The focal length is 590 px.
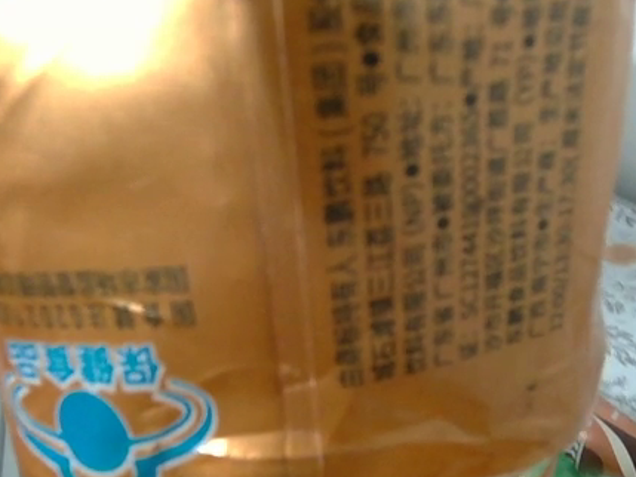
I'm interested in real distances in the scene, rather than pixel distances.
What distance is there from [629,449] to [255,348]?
17.35 inches

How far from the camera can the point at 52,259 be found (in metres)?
0.047

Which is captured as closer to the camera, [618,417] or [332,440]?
[332,440]

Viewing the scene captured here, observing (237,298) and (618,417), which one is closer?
(237,298)

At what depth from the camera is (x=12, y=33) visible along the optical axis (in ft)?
0.146

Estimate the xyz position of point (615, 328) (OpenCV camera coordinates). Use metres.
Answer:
(0.285, 0.086, 0.548)

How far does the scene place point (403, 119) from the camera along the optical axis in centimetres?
4.6

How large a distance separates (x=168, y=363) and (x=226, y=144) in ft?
0.060

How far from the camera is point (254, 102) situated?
4.3 centimetres

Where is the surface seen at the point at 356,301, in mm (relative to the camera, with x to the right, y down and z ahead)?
(3, 5, 47)

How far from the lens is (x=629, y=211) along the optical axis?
2.256 ft

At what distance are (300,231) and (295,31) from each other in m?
0.014

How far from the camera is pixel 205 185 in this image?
45 millimetres

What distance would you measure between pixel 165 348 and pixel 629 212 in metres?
0.747

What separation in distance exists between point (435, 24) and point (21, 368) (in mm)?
44

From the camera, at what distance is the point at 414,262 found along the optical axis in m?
0.049

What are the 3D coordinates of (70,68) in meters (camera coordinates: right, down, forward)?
(-0.019, -0.013, 0.045)

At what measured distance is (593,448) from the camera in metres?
0.407

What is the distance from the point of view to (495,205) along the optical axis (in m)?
0.051
